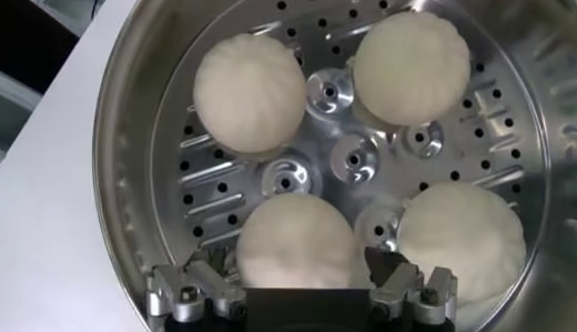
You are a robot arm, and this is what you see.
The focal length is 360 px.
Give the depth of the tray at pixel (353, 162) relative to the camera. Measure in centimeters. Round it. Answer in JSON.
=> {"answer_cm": 26}
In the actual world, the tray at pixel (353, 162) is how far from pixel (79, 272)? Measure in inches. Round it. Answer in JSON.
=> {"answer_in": 12}
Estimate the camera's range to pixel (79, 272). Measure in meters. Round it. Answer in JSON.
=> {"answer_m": 0.37}
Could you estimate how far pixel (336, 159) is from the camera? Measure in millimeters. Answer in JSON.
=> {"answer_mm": 259}
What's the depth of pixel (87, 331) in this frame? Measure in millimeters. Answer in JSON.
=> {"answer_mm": 364}
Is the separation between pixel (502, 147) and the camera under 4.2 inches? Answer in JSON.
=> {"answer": false}
